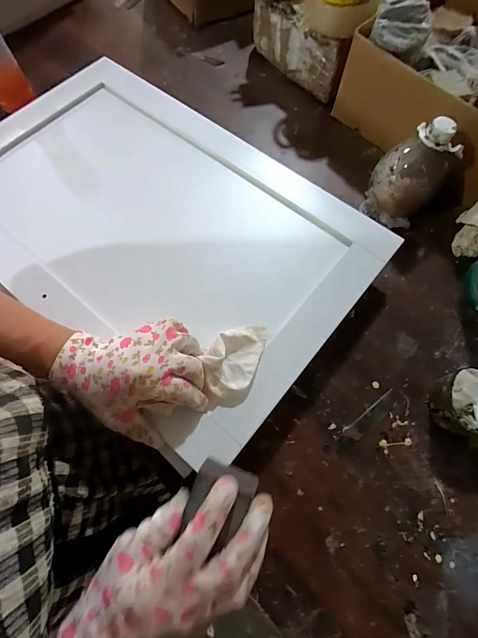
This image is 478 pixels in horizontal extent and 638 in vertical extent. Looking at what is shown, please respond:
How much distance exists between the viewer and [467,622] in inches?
12.06

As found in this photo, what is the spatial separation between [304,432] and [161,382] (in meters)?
0.19

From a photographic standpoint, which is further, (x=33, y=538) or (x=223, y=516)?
(x=223, y=516)

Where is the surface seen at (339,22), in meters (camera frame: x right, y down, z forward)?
(0.146, -0.431, 0.461)

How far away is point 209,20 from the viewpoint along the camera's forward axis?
2.234 ft

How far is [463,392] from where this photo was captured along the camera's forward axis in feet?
1.08

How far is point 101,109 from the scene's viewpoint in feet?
1.61

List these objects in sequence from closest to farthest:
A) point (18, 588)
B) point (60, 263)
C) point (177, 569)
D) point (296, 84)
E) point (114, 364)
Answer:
point (18, 588) → point (177, 569) → point (114, 364) → point (60, 263) → point (296, 84)

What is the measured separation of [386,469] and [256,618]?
3.202ft

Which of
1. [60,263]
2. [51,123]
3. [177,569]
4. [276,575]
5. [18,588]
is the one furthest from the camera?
[51,123]

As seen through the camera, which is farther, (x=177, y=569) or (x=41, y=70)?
(x=41, y=70)

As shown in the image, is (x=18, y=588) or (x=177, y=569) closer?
(x=18, y=588)

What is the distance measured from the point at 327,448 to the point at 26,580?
0.949ft

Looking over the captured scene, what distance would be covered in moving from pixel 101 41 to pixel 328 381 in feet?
2.64

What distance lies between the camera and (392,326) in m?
0.41

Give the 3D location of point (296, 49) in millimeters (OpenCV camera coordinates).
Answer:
(94, -439, 518)

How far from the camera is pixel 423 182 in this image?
411mm

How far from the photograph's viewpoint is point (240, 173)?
435 millimetres

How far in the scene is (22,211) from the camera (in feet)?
1.45

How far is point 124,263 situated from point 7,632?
322 millimetres

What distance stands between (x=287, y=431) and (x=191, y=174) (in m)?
0.37

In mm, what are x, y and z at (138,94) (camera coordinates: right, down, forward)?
(-156, -349, 494)

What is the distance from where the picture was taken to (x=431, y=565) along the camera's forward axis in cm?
32.5
